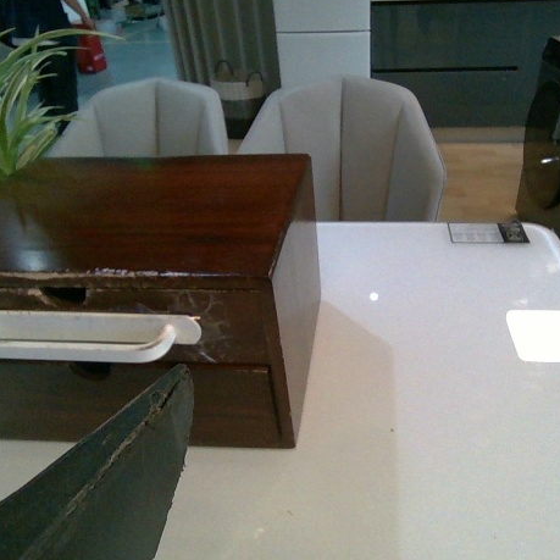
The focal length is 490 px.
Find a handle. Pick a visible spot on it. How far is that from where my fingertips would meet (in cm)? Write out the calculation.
Where the fingertips would meet: pixel (388, 382), depth: about 10.0 cm
Handle: pixel (76, 334), depth: about 39.7 cm
Forward = object depth - fingertip depth = 39.7 - 10.0 = 29.7 cm
Right of the fingertips: about -23.4 cm
Down from the fingertips: about 2.9 cm
Total distance = sqrt(forward^2 + right^2 + down^2) = sqrt(29.7^2 + (-23.4)^2 + 2.9^2) = 37.9 cm
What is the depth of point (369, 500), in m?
0.45
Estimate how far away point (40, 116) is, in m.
0.73
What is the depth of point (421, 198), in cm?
112.6
